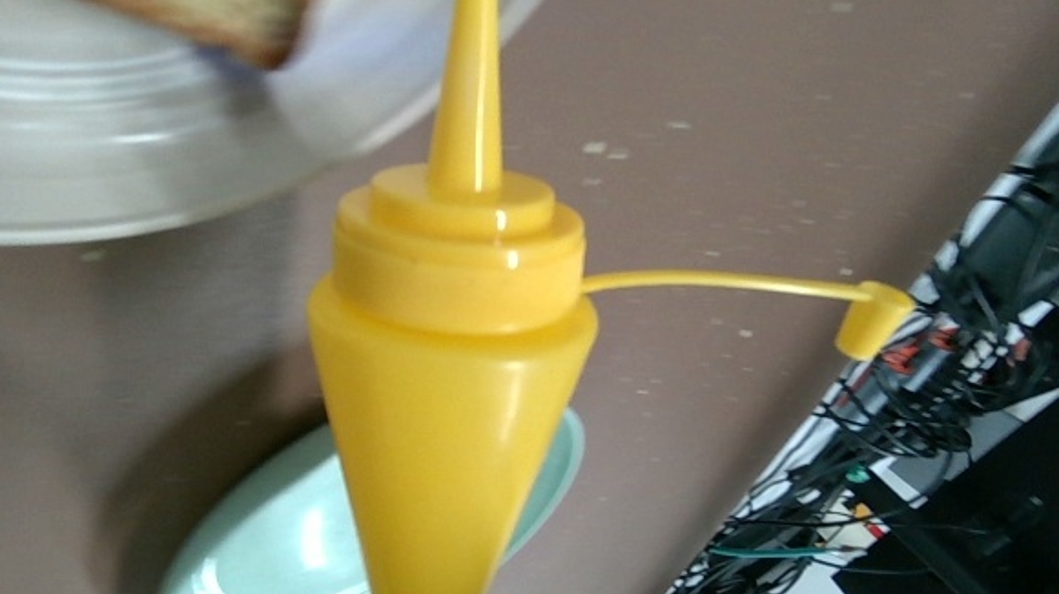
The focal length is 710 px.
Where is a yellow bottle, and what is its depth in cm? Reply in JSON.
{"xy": [452, 323], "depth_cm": 10.0}
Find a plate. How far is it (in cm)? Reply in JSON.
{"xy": [57, 121], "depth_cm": 12.6}
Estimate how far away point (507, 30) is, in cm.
14.7
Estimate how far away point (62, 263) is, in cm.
16.1
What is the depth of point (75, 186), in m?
0.13
